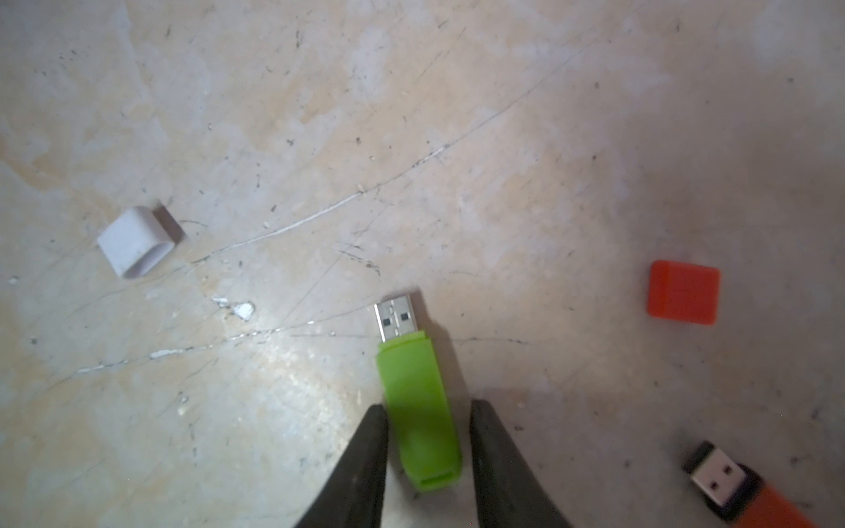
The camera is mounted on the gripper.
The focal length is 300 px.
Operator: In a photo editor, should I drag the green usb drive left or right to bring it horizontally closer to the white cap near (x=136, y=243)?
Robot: left
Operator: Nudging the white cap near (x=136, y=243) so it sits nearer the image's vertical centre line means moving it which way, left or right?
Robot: right
